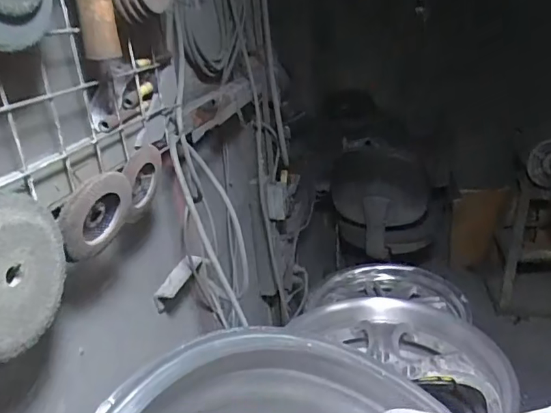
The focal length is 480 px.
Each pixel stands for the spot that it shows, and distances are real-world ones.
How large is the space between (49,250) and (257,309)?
1.05 m

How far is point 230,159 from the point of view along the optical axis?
1.14 m

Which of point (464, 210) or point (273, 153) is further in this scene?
point (464, 210)

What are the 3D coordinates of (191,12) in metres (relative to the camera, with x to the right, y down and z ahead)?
(-0.151, -0.348, 0.865)

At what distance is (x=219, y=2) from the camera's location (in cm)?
102.0

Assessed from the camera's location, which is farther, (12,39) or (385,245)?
(385,245)

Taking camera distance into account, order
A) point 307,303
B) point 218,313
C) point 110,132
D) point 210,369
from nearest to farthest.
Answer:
point 210,369 < point 110,132 < point 218,313 < point 307,303

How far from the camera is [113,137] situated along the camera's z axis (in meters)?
0.53

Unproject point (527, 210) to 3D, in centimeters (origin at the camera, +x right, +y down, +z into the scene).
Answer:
(93.4, 1.6, 178.8)

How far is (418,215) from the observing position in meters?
1.74

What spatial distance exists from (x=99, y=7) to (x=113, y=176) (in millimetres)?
154

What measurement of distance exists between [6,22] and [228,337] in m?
0.30

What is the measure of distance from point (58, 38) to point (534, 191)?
1.73 metres

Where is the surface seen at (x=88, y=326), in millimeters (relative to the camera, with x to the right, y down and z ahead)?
(-219, 140, 564)

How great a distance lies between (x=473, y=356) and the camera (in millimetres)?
944

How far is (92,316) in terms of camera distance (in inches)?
22.55

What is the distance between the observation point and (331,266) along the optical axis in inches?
84.14

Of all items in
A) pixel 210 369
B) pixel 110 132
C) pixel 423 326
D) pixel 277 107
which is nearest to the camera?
pixel 210 369

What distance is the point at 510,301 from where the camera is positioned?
1822 millimetres

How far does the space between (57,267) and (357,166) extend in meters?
1.35

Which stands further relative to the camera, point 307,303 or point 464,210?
point 464,210

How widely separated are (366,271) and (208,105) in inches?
33.11

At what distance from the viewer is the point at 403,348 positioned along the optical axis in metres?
1.09
